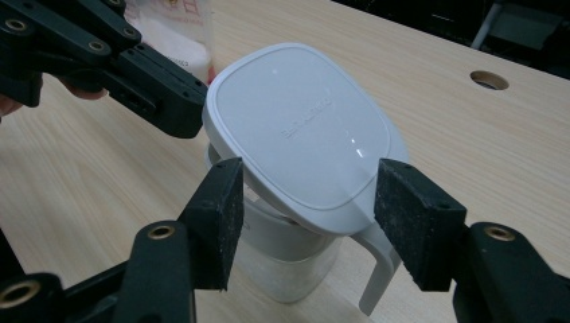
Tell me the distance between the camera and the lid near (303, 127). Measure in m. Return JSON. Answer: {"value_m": 0.133}
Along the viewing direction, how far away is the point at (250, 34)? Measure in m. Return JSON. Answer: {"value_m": 0.463}
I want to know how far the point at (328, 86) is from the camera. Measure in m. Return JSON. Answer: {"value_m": 0.147}
